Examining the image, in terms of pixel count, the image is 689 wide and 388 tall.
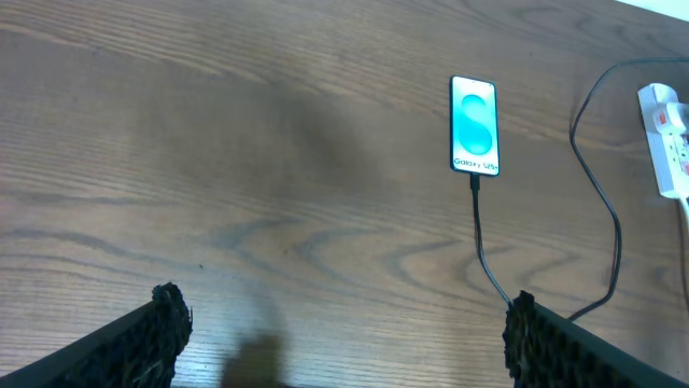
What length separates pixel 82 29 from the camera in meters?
0.442

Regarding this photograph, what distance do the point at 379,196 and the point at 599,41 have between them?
0.555m

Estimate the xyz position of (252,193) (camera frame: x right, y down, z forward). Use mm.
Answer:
(-117, -1, 430)

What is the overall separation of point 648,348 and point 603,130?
0.343 metres

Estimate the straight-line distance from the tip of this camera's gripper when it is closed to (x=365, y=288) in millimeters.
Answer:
345

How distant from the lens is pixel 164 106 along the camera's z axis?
0.437 meters

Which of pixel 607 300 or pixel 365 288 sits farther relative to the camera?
pixel 607 300

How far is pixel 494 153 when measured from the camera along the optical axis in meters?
0.520

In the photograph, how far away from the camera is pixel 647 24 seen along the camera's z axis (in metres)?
0.700

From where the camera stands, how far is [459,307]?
0.448 m

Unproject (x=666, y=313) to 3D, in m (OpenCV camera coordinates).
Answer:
(0.476, 0.177, 0.517)

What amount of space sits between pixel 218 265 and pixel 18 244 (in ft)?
0.660

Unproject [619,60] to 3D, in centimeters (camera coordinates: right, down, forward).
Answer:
(51.3, -25.1, 65.2)

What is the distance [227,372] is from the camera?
0.374m

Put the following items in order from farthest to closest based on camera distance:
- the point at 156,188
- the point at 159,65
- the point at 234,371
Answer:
the point at 159,65
the point at 156,188
the point at 234,371

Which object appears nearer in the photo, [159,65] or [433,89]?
[159,65]

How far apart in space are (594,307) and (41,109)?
29.91 inches

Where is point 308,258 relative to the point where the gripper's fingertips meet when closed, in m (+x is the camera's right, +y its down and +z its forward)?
(-0.046, 0.043, 0.329)

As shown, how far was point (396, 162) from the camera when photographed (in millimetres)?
487

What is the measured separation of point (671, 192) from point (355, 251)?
0.541 m

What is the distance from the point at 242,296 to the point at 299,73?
0.307m

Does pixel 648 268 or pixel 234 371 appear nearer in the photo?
pixel 234 371

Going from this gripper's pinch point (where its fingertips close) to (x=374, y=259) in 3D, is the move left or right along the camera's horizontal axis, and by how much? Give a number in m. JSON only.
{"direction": "right", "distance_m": 0.035}

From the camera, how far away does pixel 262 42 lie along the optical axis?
49.6cm

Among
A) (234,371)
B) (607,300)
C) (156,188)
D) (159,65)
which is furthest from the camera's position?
(607,300)

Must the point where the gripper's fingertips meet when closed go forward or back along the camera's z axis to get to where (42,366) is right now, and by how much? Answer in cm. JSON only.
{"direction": "back", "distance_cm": 3.6}

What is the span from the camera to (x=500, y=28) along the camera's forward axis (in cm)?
60.8
